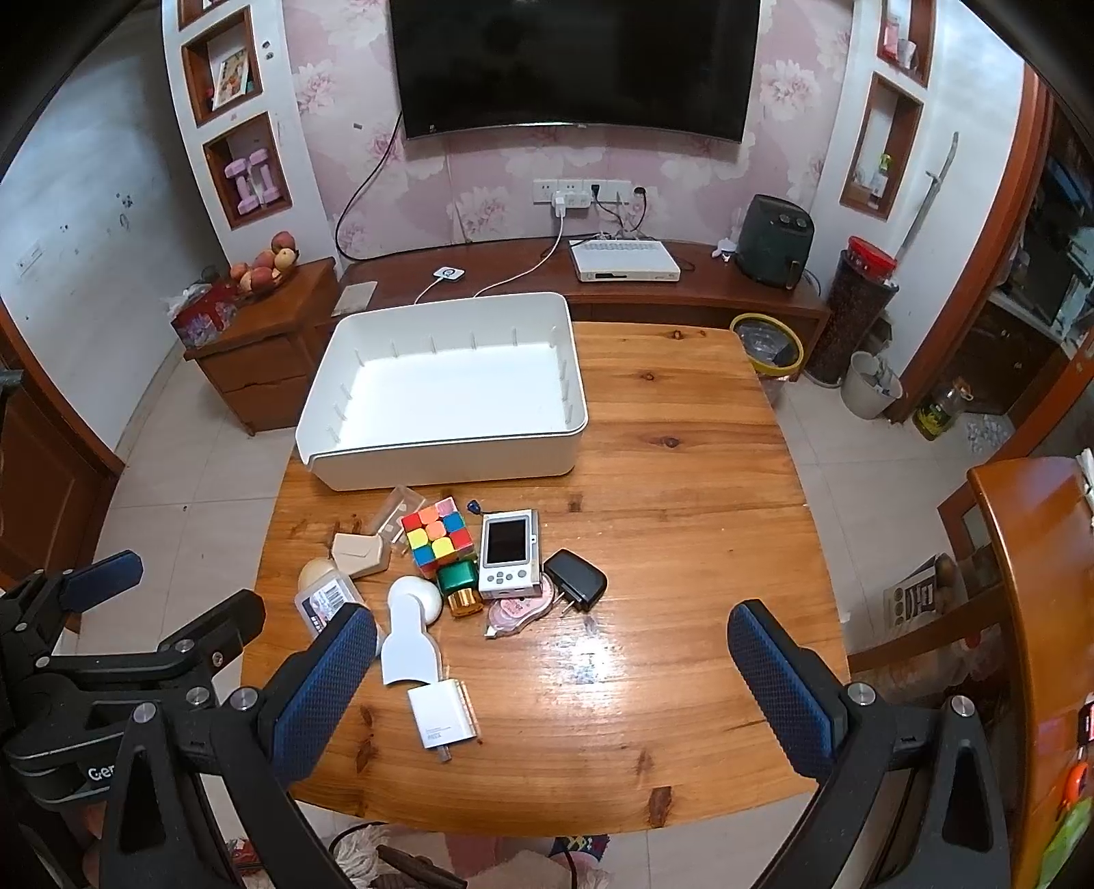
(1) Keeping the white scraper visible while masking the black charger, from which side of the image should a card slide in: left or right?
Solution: right
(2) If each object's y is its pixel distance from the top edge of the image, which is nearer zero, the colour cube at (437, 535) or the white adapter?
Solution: the colour cube
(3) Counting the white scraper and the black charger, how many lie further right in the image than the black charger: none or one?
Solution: none
